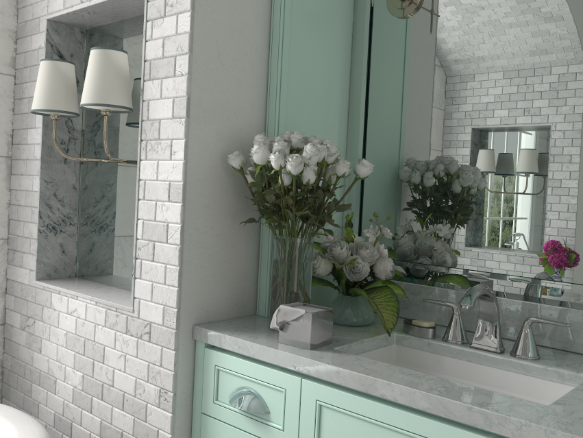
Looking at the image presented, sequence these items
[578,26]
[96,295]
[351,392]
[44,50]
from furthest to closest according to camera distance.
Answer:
[44,50] > [96,295] > [578,26] > [351,392]

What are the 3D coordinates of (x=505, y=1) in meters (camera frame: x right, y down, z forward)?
(0.72, -0.73, 2.03)

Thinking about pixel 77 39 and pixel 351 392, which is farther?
pixel 77 39

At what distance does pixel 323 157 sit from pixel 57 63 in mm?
1155

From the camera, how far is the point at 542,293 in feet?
6.40

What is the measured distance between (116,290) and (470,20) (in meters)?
1.66

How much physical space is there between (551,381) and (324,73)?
4.28ft

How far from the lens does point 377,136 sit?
2.36 meters

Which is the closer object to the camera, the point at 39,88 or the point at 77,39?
the point at 39,88

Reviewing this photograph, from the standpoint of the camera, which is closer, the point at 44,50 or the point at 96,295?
the point at 96,295

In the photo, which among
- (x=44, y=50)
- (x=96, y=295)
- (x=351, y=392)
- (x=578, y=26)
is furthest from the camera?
(x=44, y=50)

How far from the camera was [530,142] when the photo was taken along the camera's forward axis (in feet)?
6.52

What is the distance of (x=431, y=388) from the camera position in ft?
4.78

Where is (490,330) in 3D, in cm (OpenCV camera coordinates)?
(60, 34, 187)

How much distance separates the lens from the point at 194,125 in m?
1.91

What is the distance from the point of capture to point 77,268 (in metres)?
2.65

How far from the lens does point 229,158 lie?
1.96 meters

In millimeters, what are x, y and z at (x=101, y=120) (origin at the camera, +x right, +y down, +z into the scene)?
(-805, -417, 2531)

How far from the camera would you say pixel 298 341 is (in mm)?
1767

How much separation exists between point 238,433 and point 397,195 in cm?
104

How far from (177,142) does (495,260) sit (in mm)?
1124

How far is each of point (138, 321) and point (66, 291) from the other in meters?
0.47

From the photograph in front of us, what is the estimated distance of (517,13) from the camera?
6.59 feet
